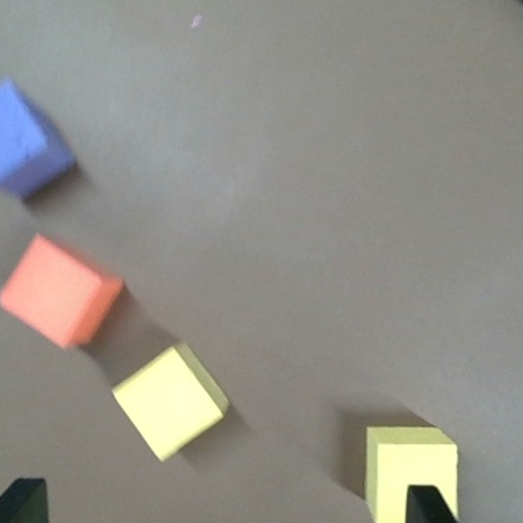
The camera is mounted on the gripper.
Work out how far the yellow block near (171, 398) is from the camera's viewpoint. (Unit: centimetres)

45.9

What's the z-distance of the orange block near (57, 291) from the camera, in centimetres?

46.3

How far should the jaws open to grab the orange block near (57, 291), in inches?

3.1

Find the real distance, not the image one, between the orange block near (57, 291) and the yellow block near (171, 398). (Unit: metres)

0.119

